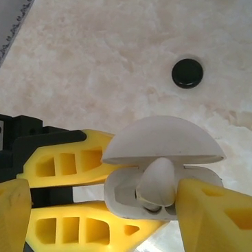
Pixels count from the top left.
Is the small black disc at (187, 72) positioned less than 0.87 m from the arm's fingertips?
Yep.
